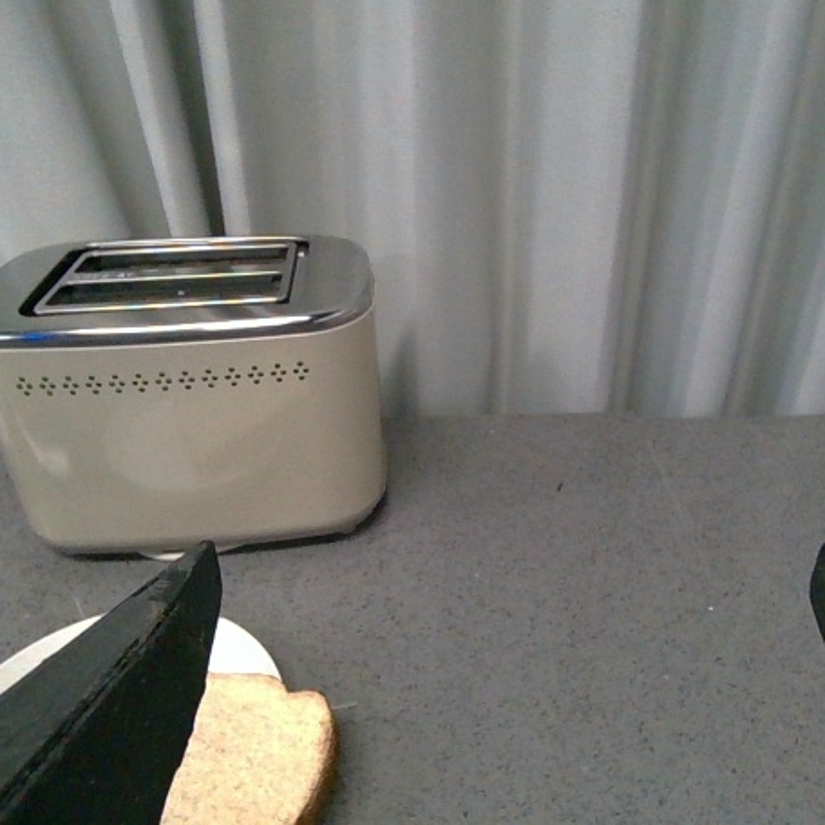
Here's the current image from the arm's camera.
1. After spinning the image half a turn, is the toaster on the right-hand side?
yes
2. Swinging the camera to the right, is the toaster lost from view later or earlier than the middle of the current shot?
earlier
